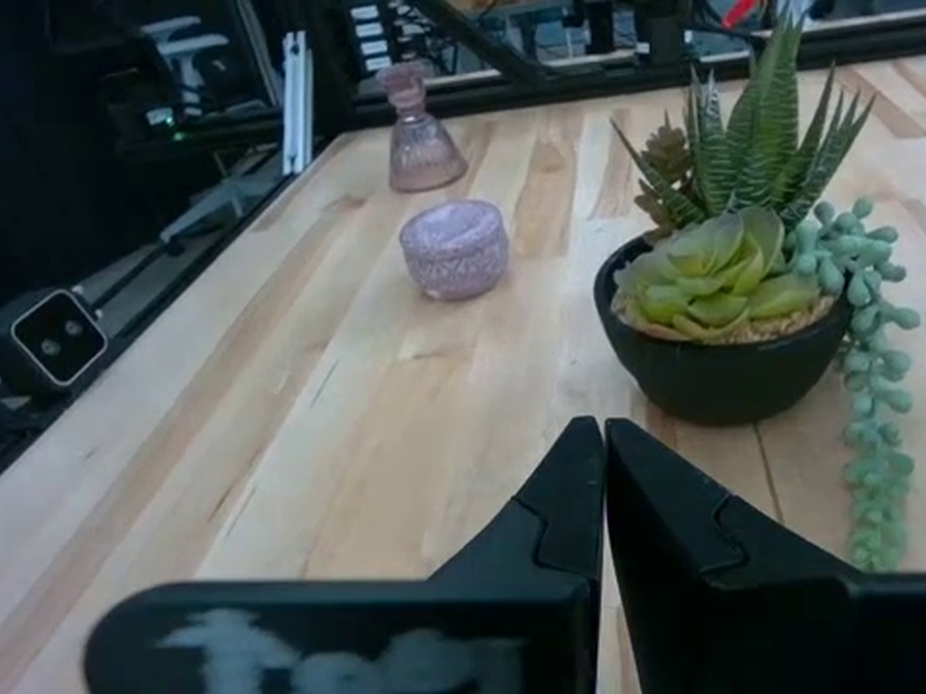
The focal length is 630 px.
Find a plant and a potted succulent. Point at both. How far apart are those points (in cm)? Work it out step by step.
Plant: pixel (696, 287), depth ≈ 22.1 cm
Potted succulent: pixel (739, 296), depth ≈ 22.0 cm
Difference across the image ≈ 1.5 cm
Depth difference = 22.1 - 22.0 = 0.1 cm
Straight-line distance = sqrt(difference across the image^2 + depth difference^2) = sqrt(1.5^2 + 0.1^2) = 1.5 cm
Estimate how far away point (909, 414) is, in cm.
25.4
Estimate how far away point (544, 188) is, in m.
0.490
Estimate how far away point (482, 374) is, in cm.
31.7
